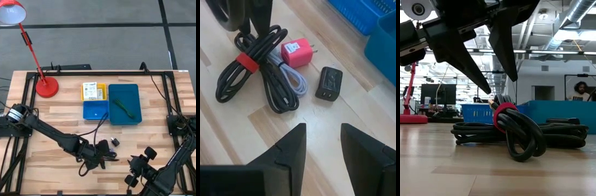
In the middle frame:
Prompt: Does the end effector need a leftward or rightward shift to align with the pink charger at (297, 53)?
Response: left

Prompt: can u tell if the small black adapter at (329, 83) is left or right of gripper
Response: right

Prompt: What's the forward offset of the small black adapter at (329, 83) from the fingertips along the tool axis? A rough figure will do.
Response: approx. 14 centimeters

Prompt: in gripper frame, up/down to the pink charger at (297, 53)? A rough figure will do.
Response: up: 3 centimeters

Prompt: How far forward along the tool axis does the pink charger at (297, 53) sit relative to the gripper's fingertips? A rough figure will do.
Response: approx. 17 centimeters

